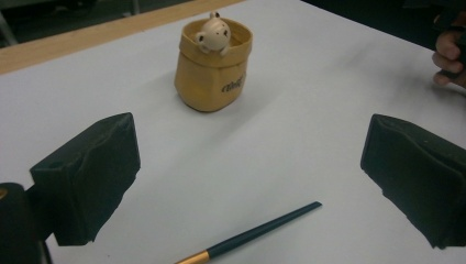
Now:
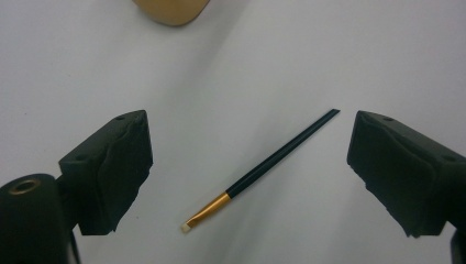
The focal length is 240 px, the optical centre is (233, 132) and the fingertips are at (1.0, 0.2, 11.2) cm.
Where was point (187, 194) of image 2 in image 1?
[167, 243]
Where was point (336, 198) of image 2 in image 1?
out of view
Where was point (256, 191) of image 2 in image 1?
[236, 258]
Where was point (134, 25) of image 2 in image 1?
[170, 103]
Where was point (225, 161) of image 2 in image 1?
[213, 221]
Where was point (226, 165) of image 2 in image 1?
[213, 225]
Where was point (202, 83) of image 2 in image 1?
[210, 154]
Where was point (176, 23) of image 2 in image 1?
[202, 109]
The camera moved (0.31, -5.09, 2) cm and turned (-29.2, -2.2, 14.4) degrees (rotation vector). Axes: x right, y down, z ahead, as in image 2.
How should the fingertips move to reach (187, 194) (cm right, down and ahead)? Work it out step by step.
Match in image 1: (167, 243)
Lens distortion: small
Corrected for the turn = (167, 243) rotated by (29.2, 2.2, -14.4) degrees = (195, 125)
Parallax in y = 125 - 194 = -69 px
Pixels from centre = 125 - 132 = -7 px
Depth = (focal length * move down - pixels from centre * move ahead) / parallax = (240 * (-5.09) - (-7) * 2) / (-69) = (-1221.6 - (-14)) / (-69) = -1207.6 / (-69) = 17.5 cm
Right of the camera = (x - centre x) * depth / focal length = (187 - 233) * 17.5 / 240 = -3.4 cm
Down from the camera = (y - centre y) * depth / focal length = (194 - 132) * 17.5 / 240 = 4.5 cm
From the fingertips = (right, down, depth) - fingertips = (-3.4, 4.5, 17.5) - (1.0, 0.2, 11.2) = (-4.4, 4.3, 6.3) cm
Between the fingers? no
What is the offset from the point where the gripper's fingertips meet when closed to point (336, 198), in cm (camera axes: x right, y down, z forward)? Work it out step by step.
Match in image 1: out of view, so can't triangulate
Depth by eye: about 17.5 cm
Right of the camera = (x - centre x) * depth / focal length = (336 - 233) * 17.5 / 240 = 7.5 cm
Down from the camera = (y - centre y) * depth / focal length = (198 - 132) * 17.5 / 240 = 4.8 cm
From the fingertips = (right, down, depth) - fingertips = (7.5, 4.8, 17.5) - (1.0, 0.2, 11.2) = (6.5, 4.6, 6.3) cm
Between the fingers? no
